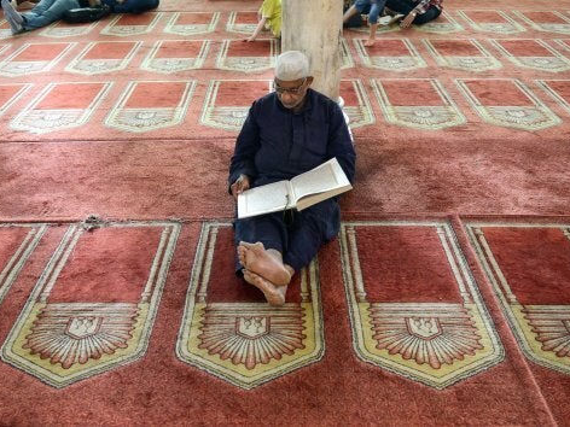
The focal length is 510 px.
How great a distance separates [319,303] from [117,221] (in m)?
1.24

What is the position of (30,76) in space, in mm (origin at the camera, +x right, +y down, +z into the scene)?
(-2460, -1327, 4834)

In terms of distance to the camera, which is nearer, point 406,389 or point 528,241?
point 406,389

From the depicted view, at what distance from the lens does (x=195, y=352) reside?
80.1 inches

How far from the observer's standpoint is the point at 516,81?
15.4 feet

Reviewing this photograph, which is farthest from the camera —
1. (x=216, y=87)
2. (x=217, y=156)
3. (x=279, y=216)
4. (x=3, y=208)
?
(x=216, y=87)

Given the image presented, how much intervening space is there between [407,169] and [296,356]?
170cm

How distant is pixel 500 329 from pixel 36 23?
6.42 meters

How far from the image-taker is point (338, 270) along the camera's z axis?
2471 mm

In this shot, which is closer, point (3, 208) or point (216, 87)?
point (3, 208)

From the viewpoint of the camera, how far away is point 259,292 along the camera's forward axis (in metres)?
2.34

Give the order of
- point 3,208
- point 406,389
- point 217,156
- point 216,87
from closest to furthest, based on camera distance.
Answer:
point 406,389
point 3,208
point 217,156
point 216,87

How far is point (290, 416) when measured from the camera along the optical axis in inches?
70.8

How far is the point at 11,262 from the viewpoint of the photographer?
98.3 inches

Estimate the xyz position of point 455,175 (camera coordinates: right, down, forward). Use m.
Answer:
(1.06, -0.24, 3.25)

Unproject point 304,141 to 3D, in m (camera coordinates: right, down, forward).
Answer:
(0.09, -0.35, 2.48)

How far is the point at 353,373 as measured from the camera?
6.43 feet

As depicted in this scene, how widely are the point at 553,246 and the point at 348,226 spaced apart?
3.34 feet

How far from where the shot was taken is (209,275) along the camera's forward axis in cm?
244

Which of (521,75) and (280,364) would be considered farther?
(521,75)

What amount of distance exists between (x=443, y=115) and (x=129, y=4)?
472cm

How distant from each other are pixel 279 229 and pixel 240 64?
3.19 metres

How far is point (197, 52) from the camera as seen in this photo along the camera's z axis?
17.9 feet
